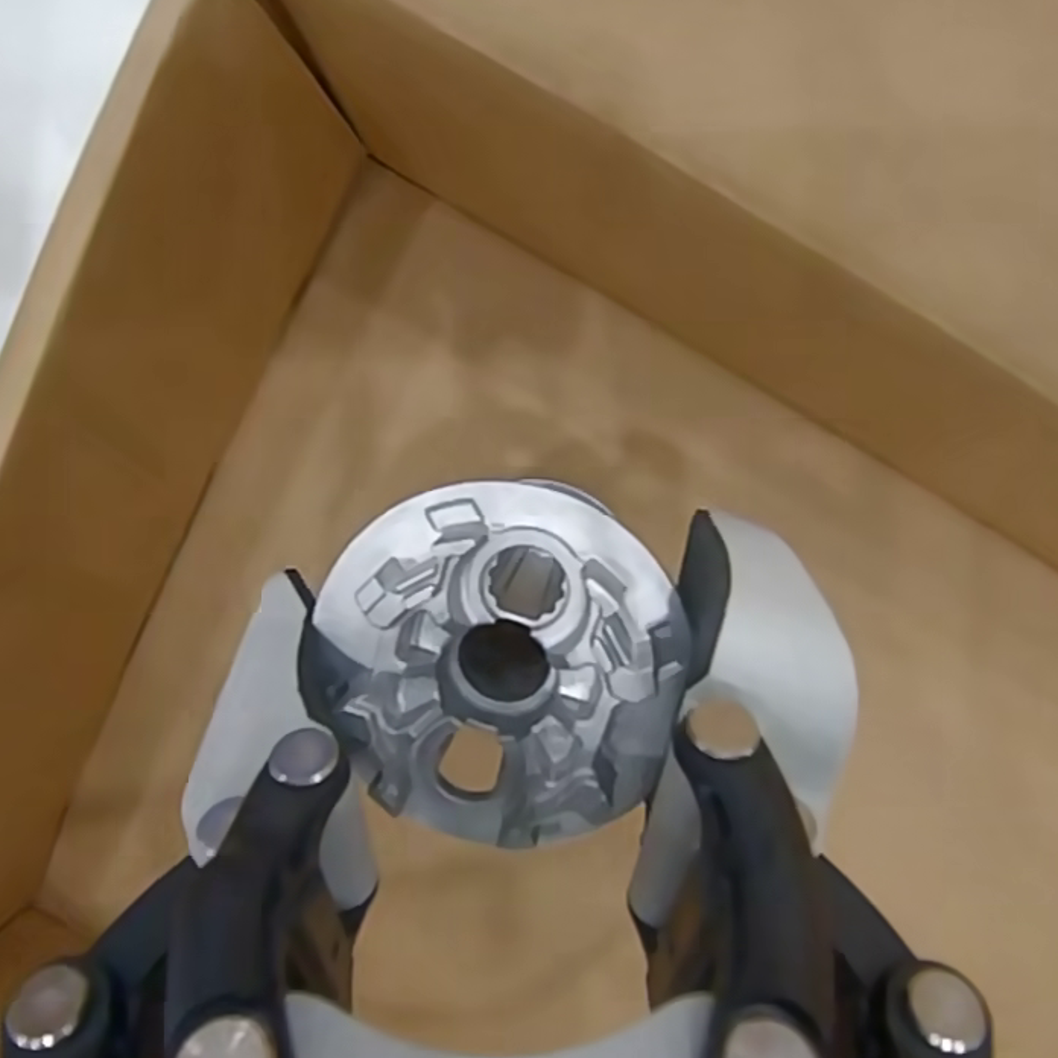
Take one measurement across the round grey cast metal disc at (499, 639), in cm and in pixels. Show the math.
Physical size ≈ 5.5 cm
Endpoints: (449, 487), (565, 836)
Apparent size = √((565 − 449)² + (836 − 487)²) = 368 px
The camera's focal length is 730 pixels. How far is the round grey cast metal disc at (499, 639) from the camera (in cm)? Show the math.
Distance from the camera = focal length × physical size ÷ apparent size = 730 × 5.5 ÷ 368 = 10.9 cm
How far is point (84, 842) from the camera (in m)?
0.187
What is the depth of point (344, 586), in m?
0.111
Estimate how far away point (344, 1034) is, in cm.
5.8
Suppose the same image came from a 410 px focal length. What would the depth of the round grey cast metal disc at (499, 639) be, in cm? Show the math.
Distance from the camera = focal length × physical size ÷ apparent size = 410 × 5.5 ÷ 368 = 6.1 cm
